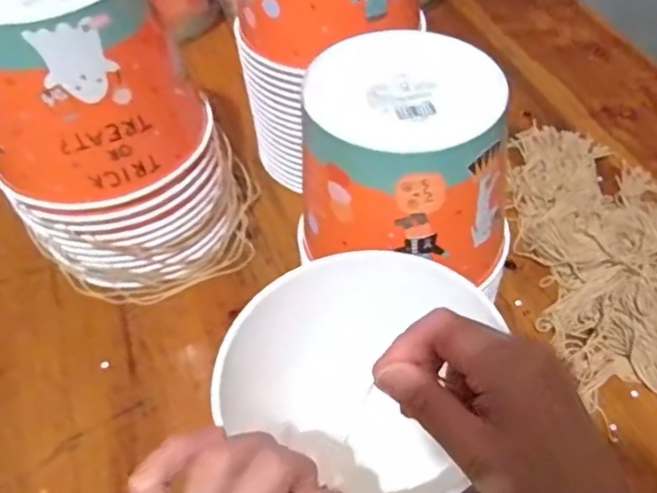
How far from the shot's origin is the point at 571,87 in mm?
719

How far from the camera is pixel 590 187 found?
0.578 m

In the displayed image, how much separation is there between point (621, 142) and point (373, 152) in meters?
0.408

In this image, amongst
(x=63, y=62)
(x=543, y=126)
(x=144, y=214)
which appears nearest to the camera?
(x=63, y=62)

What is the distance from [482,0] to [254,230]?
0.495 metres

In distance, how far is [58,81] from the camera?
428 mm

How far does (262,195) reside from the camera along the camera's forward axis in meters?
0.625

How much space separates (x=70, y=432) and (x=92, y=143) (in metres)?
0.211

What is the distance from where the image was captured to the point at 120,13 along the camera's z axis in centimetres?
44.2

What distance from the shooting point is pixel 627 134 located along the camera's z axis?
0.646 m

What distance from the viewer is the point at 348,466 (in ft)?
1.404

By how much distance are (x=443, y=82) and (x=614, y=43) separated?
467 millimetres

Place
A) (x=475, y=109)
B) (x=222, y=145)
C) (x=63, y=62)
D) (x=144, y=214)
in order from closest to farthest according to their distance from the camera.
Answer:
(x=475, y=109) → (x=63, y=62) → (x=144, y=214) → (x=222, y=145)

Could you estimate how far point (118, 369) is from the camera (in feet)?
1.705

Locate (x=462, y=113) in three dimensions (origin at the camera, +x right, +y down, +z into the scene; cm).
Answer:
(8.5, -8.3, 38.3)

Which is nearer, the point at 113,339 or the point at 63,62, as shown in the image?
the point at 63,62

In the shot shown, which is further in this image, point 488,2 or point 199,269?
point 488,2

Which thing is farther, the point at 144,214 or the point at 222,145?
the point at 222,145

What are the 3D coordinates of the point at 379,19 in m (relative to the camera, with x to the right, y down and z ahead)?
(0.043, -0.177, 0.494)

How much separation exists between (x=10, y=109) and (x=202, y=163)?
134 mm

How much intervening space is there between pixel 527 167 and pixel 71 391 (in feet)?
1.481

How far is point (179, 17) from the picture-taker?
782 millimetres

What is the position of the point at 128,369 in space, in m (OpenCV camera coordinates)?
(-0.154, 0.098, 0.519)
